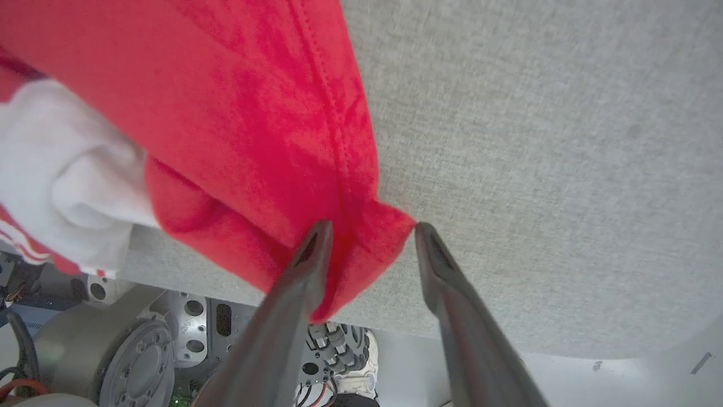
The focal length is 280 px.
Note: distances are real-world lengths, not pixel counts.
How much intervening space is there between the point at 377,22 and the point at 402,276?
0.110 meters

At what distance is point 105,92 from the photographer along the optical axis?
0.325 feet

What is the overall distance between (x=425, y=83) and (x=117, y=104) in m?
0.116

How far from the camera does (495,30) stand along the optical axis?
0.325 feet

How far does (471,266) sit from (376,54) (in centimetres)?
10.3

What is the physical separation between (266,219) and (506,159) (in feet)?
0.342

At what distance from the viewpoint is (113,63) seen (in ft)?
0.316

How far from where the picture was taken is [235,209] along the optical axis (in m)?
0.119

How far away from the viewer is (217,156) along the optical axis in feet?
0.367

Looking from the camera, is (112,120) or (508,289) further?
(508,289)

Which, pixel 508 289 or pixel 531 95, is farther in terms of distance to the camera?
pixel 508 289

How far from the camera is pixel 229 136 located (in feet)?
0.361

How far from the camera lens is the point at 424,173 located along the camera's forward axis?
0.117m

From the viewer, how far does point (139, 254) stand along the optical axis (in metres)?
0.149

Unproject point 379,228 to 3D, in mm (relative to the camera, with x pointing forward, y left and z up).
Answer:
(118, -7, -11)

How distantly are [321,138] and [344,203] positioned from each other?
0.030m

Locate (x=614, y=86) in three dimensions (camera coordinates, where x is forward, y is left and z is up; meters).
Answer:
(0.107, -0.100, 0.046)

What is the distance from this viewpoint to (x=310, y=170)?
11.7 cm

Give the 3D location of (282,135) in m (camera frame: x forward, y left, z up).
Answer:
(0.112, 0.032, 0.027)

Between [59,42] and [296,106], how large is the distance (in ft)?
0.276

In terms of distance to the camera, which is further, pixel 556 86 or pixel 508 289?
pixel 508 289
